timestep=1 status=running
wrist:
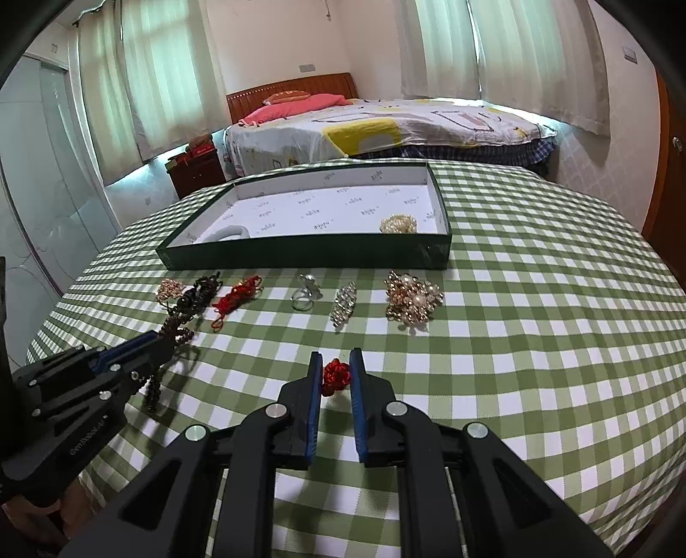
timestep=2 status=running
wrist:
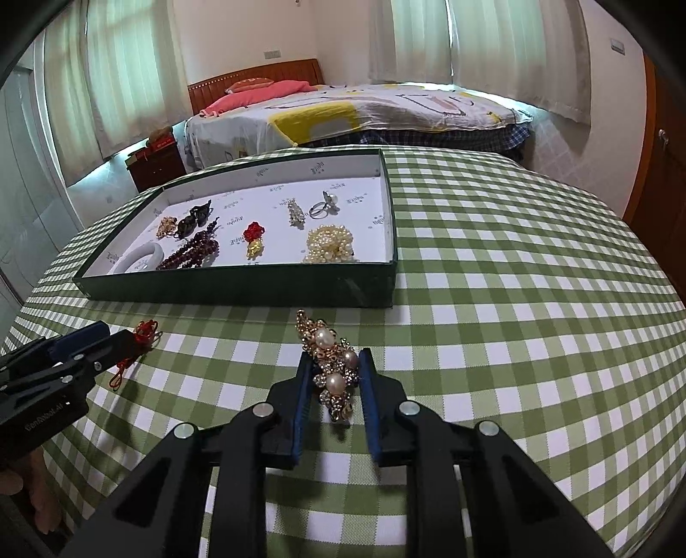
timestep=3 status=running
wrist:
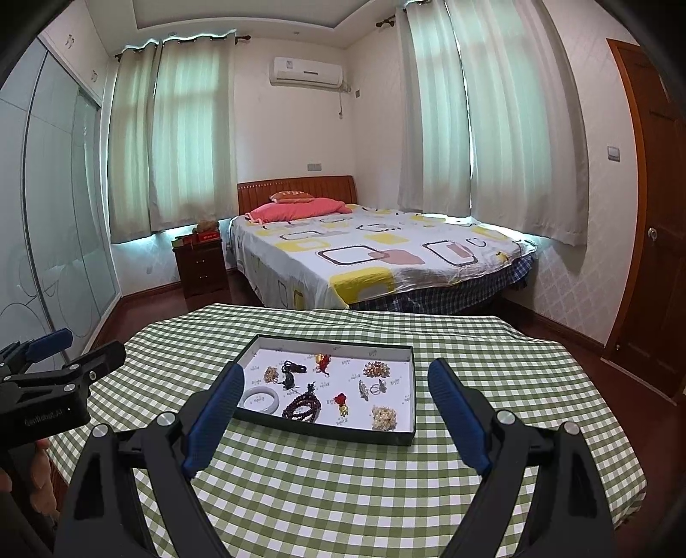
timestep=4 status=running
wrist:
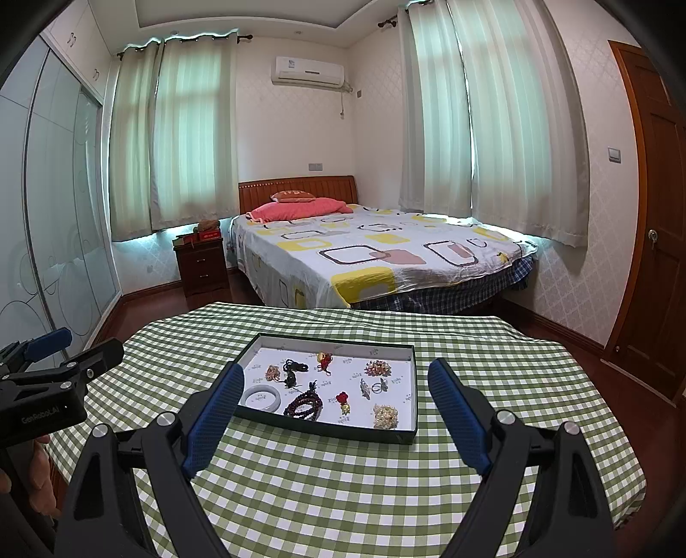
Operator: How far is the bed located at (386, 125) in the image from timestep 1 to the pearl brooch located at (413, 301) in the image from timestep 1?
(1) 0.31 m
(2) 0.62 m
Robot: (2) 0.62 m
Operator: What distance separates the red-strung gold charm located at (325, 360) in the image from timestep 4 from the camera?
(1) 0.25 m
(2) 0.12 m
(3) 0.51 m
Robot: (3) 0.51 m
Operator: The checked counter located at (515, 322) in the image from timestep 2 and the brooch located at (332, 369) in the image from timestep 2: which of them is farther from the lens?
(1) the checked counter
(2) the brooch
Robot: (1) the checked counter
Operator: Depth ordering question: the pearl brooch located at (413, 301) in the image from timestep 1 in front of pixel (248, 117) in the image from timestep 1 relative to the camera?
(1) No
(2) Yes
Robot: (2) Yes
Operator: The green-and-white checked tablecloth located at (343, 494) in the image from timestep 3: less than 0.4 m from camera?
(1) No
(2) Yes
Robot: (2) Yes
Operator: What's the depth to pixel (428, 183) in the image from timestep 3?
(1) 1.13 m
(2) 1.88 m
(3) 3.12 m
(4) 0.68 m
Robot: (2) 1.88 m
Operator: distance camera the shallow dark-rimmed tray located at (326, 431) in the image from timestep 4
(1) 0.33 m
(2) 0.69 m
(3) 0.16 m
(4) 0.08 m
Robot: (1) 0.33 m
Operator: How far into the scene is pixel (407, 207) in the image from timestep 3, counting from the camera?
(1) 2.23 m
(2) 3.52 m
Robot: (1) 2.23 m
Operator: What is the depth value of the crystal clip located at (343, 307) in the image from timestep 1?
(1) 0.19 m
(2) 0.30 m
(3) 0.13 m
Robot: (1) 0.19 m
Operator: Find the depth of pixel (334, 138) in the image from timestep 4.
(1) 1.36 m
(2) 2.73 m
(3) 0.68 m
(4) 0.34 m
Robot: (2) 2.73 m
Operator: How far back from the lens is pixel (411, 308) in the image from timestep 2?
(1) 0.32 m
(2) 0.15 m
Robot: (2) 0.15 m
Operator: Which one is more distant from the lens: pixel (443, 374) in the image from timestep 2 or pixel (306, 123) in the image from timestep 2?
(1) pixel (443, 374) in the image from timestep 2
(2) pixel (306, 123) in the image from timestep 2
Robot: (2) pixel (306, 123) in the image from timestep 2
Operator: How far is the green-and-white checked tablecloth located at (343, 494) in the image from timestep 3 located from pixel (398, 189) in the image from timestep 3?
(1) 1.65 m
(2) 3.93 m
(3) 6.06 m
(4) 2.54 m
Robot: (4) 2.54 m
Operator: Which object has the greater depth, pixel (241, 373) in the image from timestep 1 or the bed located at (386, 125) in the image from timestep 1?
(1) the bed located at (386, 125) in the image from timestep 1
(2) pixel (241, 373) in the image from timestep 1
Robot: (1) the bed located at (386, 125) in the image from timestep 1
